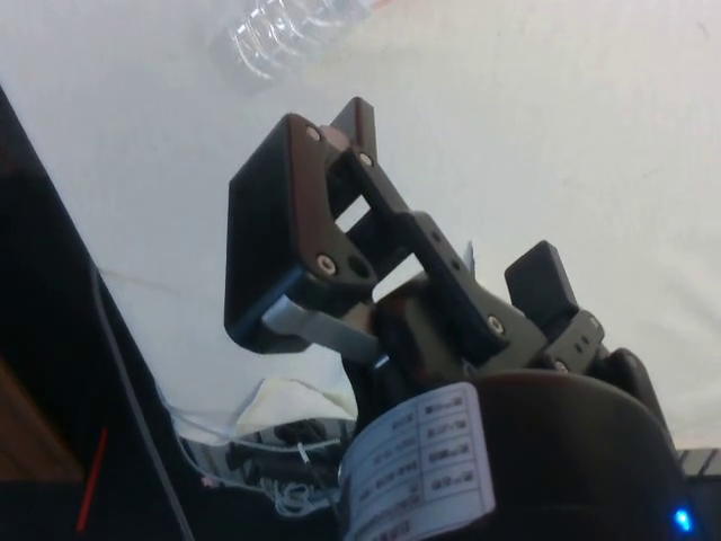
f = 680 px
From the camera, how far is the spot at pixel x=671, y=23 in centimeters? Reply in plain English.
About 49.8cm from the camera.
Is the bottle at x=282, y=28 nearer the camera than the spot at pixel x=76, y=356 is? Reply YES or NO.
YES
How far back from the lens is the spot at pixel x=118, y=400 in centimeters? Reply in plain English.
121.0cm, roughly.
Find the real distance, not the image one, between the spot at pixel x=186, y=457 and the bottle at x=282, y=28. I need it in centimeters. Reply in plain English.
Around 70.2cm.
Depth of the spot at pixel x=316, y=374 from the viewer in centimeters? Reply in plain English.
Roughly 83.5cm.
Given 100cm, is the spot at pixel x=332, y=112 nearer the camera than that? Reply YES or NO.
YES
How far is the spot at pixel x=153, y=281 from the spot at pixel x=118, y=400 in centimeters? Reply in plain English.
Straight line: 58.1cm.
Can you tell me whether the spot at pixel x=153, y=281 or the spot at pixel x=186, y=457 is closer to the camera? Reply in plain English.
The spot at pixel x=153, y=281 sits closer.
